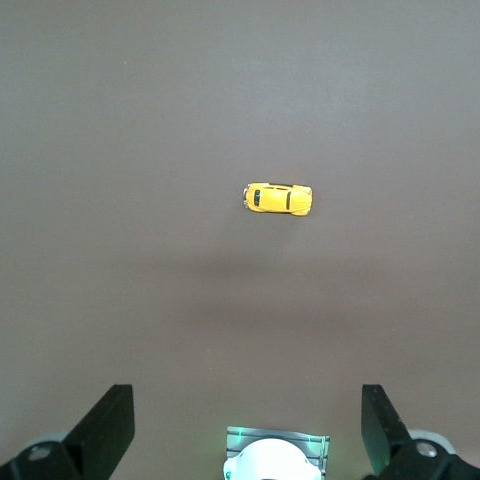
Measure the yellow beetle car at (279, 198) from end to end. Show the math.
True size ≈ 11.0 cm
Edges: (243, 196), (311, 201)
Size in the image = √((311 − 243)² + (201 − 196)²) = 68 px
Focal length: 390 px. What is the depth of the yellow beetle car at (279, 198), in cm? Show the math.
Distance from the camera = focal length × true size ÷ size in the image = 390 × 11.0 ÷ 68 = 63.1 cm
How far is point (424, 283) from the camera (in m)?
0.66
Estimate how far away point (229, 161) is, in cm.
63.1
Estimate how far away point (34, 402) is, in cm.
74.4
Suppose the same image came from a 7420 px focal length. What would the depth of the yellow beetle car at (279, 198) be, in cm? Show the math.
Distance from the camera = focal length × true size ÷ size in the image = 7420 × 11.0 ÷ 68 = 1200.3 cm
